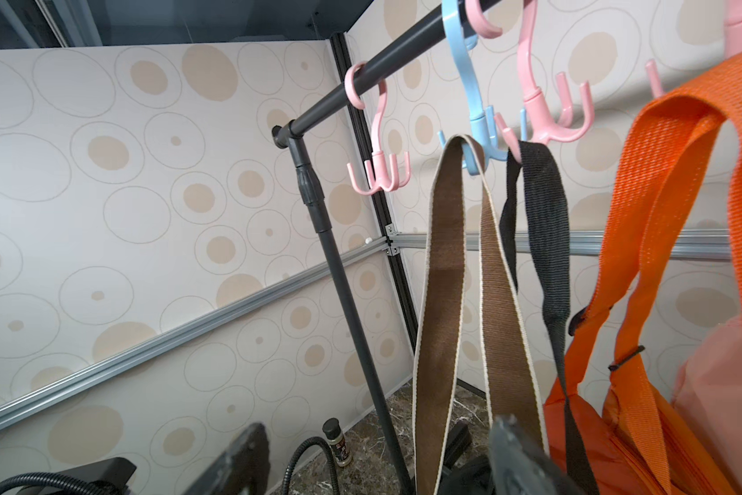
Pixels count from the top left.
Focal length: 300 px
(1) How far apart sideways are the gripper tips and the blue hook, and in what direction? I need it in inches. Leave out the unit. Positive means right.
Solution: 3.0
(2) How far apart sideways are the gripper tips and the black strap @ (546, 201), and in what direction? I need it in inches. Leave out the unit. Count right as positive.
Solution: 4.2
(3) Per the end effector's camera, does it need to go up or down to point at the black strap @ (546, 201)?
Solution: up
(4) In the wrist camera, up or down from the end effector centerline, how far is the blue hook? I need it in inches. Leave out the unit. Positive means up.
Solution: 2.9
